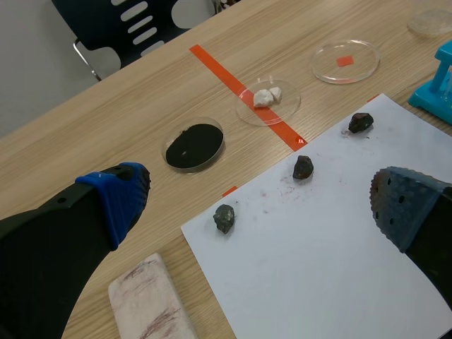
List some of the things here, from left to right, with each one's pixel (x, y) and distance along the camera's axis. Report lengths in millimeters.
1. black chair: [96, 24], 958 mm
2. petri dish: [195, 144], 378 mm
3. black powder: [196, 145], 378 mm
4. dark rock: [224, 216], 289 mm
5. white rock: [263, 98], 380 mm
6. white rock: [276, 92], 381 mm
7. orange tape strip: [282, 130], 357 mm
8. petri dish: [290, 104], 378 mm
9. white paper sheet: [299, 250], 269 mm
10. dark rock: [304, 167], 298 mm
11. orange tape strip: [345, 61], 397 mm
12. petri dish: [348, 61], 395 mm
13. dark rock: [359, 122], 312 mm
14. blue plastic stand: [431, 97], 309 mm
15. petri dish: [431, 22], 394 mm

